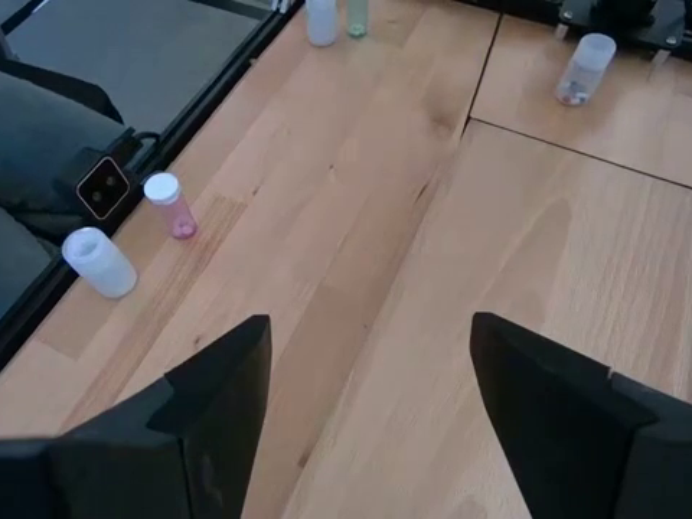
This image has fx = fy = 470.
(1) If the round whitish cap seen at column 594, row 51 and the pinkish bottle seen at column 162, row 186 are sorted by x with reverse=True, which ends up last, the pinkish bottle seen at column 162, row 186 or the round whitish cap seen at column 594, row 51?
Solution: The pinkish bottle.
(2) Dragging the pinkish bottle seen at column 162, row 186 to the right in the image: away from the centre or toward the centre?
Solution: Toward the centre.
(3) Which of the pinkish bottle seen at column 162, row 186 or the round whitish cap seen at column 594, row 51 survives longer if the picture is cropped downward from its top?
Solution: The pinkish bottle.
